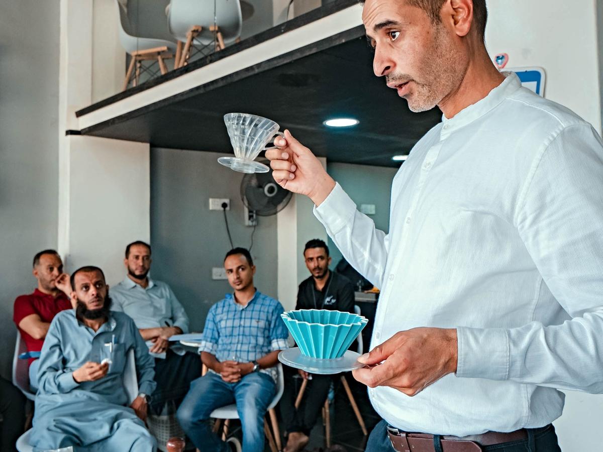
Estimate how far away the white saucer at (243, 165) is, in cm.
146.8
